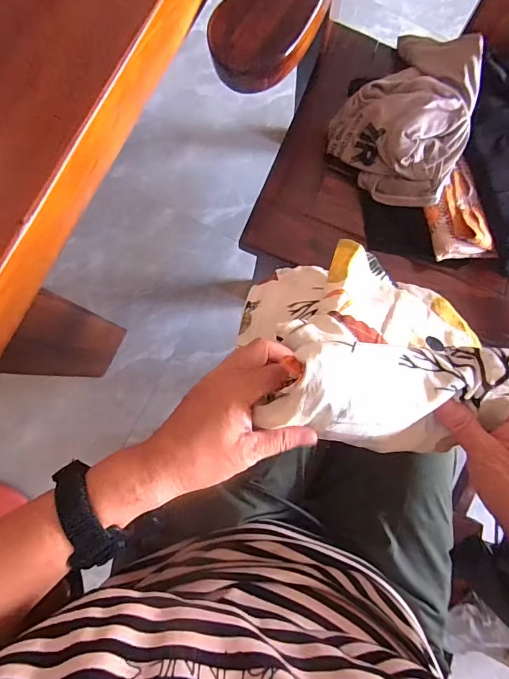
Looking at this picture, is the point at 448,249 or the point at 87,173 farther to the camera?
the point at 448,249

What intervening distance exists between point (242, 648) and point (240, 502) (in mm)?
162

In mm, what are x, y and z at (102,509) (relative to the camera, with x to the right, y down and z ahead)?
(-98, 109, 261)

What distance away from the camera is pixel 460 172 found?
1.929ft

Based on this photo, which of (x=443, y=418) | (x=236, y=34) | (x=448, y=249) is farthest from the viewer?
(x=448, y=249)

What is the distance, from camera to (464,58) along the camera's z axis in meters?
0.584

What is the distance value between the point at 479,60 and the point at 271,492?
654mm

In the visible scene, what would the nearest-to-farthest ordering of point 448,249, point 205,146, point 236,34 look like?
1. point 236,34
2. point 448,249
3. point 205,146

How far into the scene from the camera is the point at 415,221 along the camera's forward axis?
590 mm

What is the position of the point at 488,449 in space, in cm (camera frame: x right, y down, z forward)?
(16.7, 7.9, 28.9)

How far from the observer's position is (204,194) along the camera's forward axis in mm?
1075

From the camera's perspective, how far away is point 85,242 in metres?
0.973

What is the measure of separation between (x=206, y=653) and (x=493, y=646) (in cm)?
54.2

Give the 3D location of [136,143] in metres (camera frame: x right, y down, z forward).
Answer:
(-0.292, -0.487, 1.011)

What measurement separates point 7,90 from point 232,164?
82.6 centimetres

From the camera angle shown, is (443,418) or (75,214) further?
(75,214)

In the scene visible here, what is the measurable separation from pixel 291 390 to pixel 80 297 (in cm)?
83.8

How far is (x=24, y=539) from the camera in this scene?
0.822 ft

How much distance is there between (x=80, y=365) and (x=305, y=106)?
2.056ft

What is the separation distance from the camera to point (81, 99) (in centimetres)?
32.5

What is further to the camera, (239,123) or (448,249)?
(239,123)

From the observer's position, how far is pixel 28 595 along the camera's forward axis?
0.259 meters

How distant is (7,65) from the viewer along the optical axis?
0.325 meters
